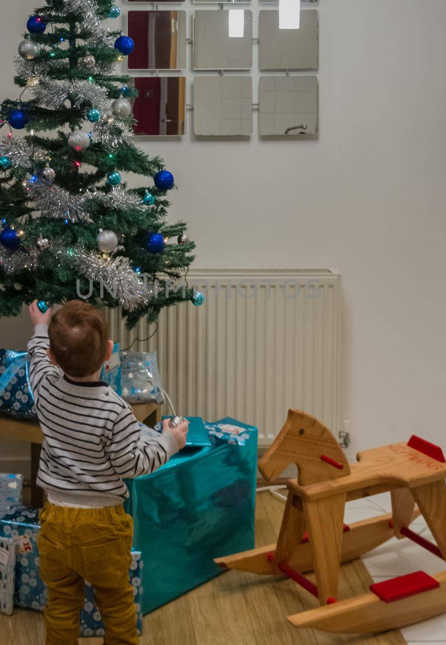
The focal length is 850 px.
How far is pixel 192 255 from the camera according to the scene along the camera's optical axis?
327 cm

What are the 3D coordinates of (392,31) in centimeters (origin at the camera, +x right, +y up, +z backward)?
(67, 115, -335)

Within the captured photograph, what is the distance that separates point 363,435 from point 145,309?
49.3 inches

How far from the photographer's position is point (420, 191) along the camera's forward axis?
3.47 m

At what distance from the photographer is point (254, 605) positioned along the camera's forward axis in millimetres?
2587

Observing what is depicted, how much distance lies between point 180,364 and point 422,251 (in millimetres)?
1092

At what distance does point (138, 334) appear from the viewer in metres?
3.31

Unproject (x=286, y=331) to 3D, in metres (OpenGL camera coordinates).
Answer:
(0.25, -0.04, -3.39)

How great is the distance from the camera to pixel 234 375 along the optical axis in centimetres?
342

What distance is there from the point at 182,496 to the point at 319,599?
49cm

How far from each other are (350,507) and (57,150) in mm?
1730

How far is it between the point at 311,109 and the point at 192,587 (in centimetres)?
184

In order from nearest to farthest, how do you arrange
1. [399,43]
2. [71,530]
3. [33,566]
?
[71,530] → [33,566] → [399,43]

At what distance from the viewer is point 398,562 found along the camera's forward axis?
288 centimetres

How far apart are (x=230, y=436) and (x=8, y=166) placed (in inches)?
43.7

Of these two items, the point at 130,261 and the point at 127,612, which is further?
the point at 130,261

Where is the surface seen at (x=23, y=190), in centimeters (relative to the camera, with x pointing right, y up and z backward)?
(-63, 42, -269)

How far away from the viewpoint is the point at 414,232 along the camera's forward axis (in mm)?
3492

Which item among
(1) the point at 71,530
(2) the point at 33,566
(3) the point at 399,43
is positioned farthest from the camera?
(3) the point at 399,43

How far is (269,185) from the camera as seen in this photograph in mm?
3407

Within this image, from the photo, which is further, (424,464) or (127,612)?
(424,464)

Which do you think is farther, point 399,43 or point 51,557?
point 399,43

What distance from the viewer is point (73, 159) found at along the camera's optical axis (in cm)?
264
